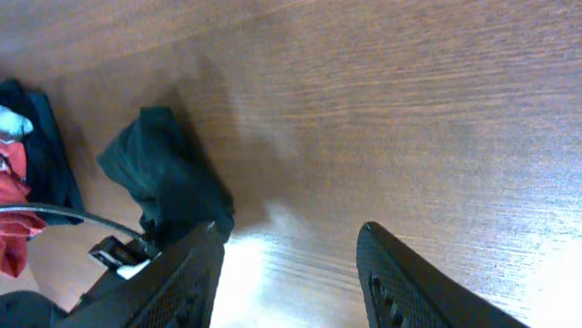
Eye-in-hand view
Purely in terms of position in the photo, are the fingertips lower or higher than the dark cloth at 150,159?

lower

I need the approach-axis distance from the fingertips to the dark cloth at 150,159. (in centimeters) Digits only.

20.7

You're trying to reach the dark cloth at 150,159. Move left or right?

left

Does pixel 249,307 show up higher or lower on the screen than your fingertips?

lower

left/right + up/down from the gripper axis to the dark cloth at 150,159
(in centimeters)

14.5 left, 5.3 down

